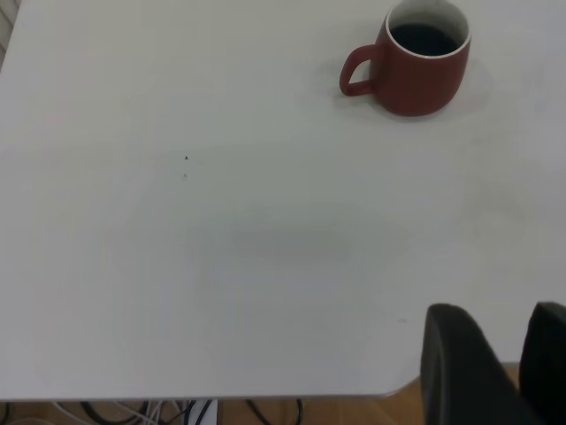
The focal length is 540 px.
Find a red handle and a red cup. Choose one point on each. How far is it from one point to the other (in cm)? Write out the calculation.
Red handle: at (364, 53), depth ≈ 51.6 cm
Red cup: at (413, 84), depth ≈ 51.9 cm
Difference across the image ≈ 5.5 cm
Depth difference = 51.9 - 51.6 = 0.3 cm
Distance = √(difference across the image² + depth difference²) = √(5.5² + 0.3²) = 5.5 cm
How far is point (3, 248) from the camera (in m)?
0.503
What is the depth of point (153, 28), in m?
0.627
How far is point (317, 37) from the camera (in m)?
0.615
